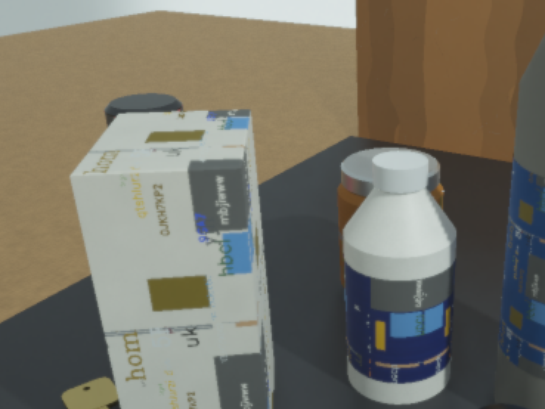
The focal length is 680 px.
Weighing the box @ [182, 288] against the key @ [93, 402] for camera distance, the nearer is the box.
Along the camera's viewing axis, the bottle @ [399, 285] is 0.357 meters out.
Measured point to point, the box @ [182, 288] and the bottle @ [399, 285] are 0.114 meters apart.
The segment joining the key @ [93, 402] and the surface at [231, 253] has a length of 0.166 meters.
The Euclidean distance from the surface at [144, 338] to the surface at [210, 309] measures 0.033 meters.
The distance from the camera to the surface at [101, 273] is 0.311 meters.
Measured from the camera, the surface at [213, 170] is 0.291 meters away.
